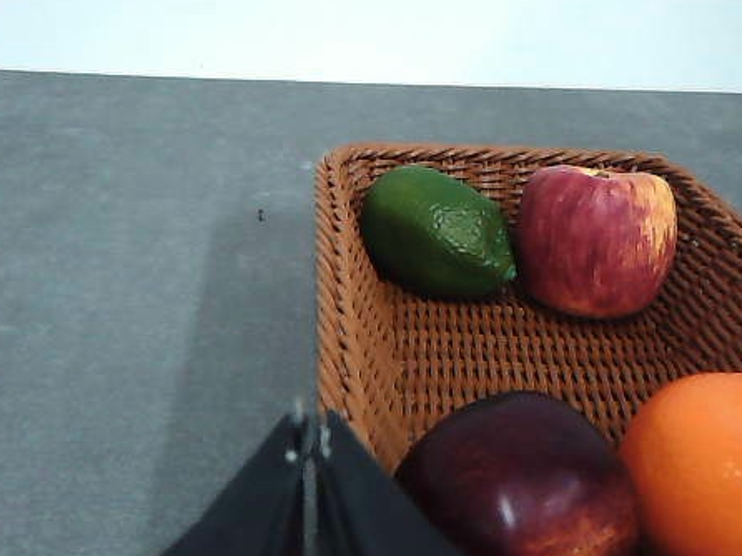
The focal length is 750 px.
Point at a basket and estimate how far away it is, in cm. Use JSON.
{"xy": [463, 357], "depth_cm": 34.0}
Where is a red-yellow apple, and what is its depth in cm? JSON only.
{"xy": [594, 237], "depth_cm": 33.1}
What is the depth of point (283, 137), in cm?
59.0
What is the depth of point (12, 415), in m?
0.31
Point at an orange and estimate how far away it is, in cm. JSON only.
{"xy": [727, 485], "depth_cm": 20.8}
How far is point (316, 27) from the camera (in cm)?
68.5
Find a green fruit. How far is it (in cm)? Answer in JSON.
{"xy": [435, 230], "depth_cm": 35.3}
